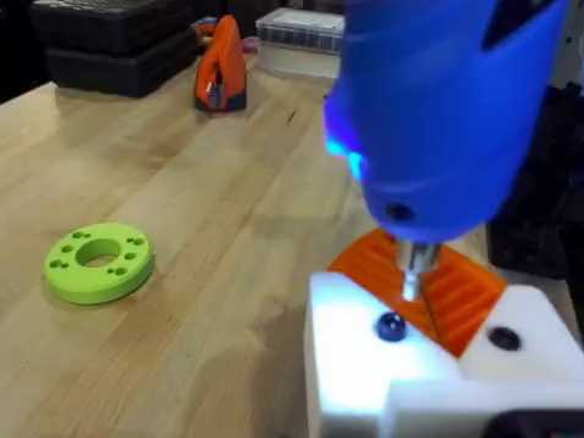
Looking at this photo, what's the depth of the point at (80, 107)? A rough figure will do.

67 cm.

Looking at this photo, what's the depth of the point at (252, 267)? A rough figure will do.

41 cm.

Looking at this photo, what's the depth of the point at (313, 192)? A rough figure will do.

52 cm.

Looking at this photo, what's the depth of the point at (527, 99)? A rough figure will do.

9 cm.

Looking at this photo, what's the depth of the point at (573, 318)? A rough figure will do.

38 cm.

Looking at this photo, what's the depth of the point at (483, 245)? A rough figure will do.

45 cm.

